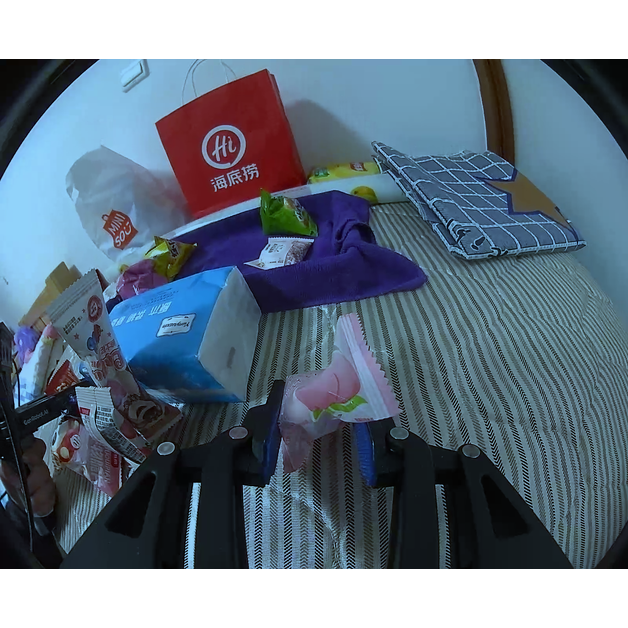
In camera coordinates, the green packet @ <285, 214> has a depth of 27.9 cm.
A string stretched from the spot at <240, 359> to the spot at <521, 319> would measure 21.2 cm.
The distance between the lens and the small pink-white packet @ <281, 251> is 23.2 cm.
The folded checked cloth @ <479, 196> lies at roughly 24.5 cm from the camera.
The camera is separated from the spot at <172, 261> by 29.5 cm.
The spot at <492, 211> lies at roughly 21.8 cm from the camera.
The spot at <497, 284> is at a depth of 17.3 cm.
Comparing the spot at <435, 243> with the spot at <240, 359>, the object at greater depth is the spot at <435, 243>.
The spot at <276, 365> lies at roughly 16.5 cm from the camera.
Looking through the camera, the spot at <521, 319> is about 14.0 cm away.
